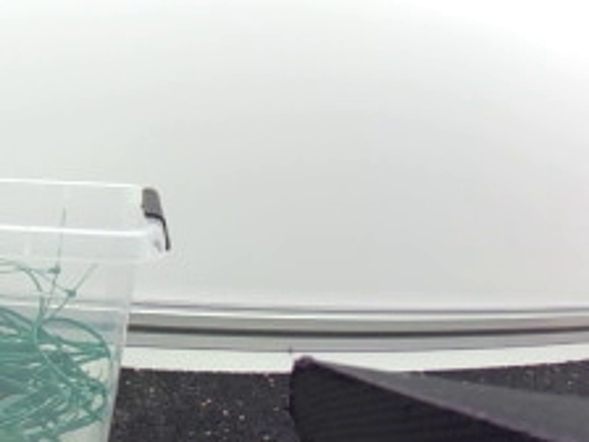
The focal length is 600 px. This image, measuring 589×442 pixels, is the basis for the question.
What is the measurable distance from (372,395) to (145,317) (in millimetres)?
532

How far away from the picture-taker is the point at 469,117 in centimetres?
68.6

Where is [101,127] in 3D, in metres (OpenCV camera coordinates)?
(-0.194, -0.096, 0.579)

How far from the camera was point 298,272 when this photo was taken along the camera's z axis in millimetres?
667

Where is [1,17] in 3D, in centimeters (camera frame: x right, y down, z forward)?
(-28.7, -21.2, 52.7)

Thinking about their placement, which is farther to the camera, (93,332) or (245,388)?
(245,388)

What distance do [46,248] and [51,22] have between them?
0.357m

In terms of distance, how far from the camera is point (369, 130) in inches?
25.81

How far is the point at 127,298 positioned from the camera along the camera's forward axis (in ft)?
1.022

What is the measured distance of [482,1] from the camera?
0.664 m

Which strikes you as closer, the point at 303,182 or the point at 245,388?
the point at 245,388

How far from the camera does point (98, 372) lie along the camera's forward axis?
0.327 m

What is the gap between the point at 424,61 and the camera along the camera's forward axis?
2.158 feet

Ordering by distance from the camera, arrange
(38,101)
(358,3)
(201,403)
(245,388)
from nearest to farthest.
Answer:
(201,403) < (245,388) < (38,101) < (358,3)

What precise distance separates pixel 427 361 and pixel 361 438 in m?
0.585

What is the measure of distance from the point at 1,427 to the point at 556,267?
27.76 inches

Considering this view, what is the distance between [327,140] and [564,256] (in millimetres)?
387

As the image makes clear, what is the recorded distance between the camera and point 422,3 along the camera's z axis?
25.36 inches

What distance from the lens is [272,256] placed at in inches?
25.79

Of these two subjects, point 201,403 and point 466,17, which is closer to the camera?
point 201,403

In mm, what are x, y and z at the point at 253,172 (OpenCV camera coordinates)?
(-43, -51, 630)

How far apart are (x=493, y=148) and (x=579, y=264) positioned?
0.231m

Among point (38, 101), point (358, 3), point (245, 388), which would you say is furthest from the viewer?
point (358, 3)
